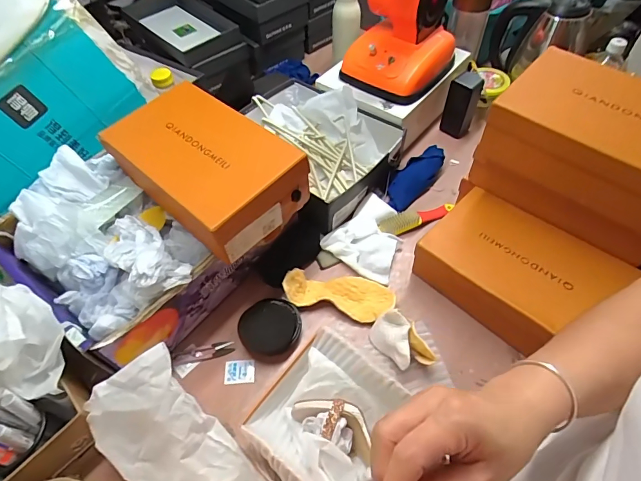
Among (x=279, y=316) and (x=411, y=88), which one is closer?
(x=279, y=316)

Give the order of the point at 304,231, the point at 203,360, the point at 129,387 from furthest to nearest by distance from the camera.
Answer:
1. the point at 304,231
2. the point at 203,360
3. the point at 129,387

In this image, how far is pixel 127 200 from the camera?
658mm

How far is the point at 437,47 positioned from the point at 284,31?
38.2 cm

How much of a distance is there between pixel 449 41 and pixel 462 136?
20.8cm

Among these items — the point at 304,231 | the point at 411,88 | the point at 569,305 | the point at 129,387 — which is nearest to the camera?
the point at 129,387

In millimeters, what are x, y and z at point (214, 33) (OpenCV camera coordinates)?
(-268, -527, 1030)

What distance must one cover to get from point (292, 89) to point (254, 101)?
0.102 meters

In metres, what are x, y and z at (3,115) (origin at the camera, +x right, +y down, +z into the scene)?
(-0.462, -0.182, 0.593)

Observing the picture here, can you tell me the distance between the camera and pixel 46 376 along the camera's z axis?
50.4 cm

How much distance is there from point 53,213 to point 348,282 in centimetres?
46.7

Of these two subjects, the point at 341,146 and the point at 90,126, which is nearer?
the point at 90,126

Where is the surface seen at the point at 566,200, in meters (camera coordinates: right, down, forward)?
(0.359, -0.058, 0.583)

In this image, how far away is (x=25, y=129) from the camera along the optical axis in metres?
0.615

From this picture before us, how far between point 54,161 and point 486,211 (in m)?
0.698

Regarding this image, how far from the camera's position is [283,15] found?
98.2 centimetres

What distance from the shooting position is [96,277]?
582mm

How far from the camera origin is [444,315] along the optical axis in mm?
662

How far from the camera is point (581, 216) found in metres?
0.585

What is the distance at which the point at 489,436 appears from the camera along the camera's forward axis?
0.249 metres

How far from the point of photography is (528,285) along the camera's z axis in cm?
58.5

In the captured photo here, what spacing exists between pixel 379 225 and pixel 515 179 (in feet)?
0.797

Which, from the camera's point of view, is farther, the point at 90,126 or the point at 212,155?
the point at 90,126
